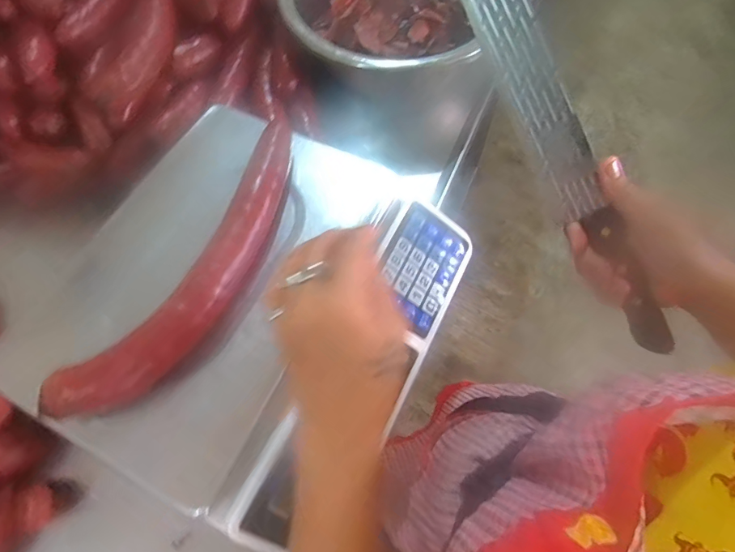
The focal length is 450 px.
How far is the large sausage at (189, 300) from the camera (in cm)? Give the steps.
Edges: (290, 131), (42, 415)
True span ≈ 31.4 cm
Apparent span = √((290 - 42)² + (415 - 131)²) = 377 px
Distance from the camera = focal length · true span / apparent span = 450 · 31.4 / 377 = 37.5 cm
